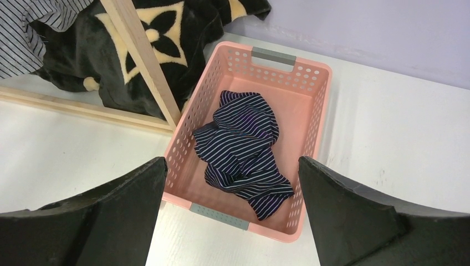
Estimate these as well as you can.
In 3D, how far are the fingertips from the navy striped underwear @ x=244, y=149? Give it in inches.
7.7
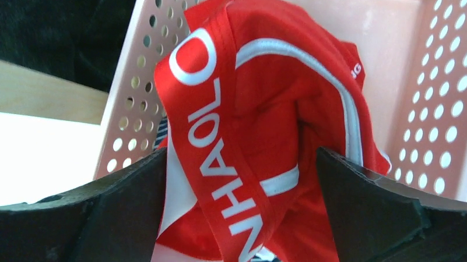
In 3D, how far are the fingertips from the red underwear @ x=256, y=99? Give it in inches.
1.4
